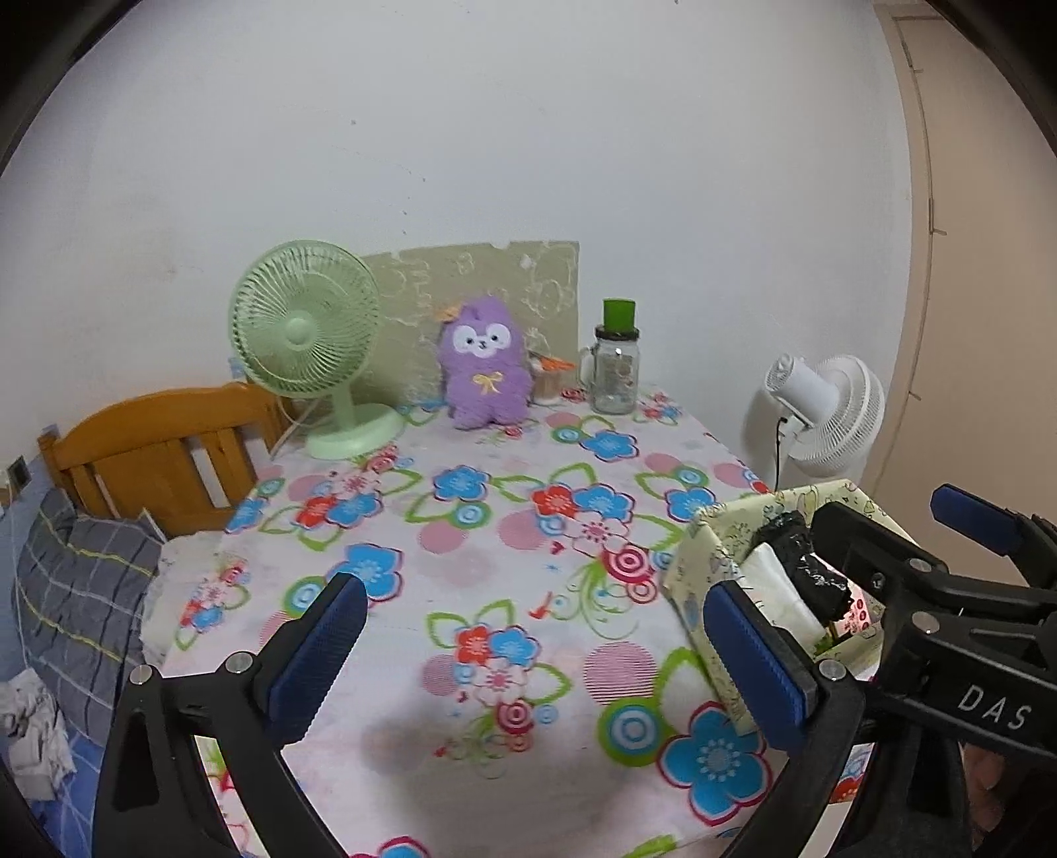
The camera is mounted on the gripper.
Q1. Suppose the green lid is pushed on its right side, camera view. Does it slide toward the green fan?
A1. yes

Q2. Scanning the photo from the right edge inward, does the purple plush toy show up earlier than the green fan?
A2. yes

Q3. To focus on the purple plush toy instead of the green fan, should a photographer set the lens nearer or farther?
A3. farther

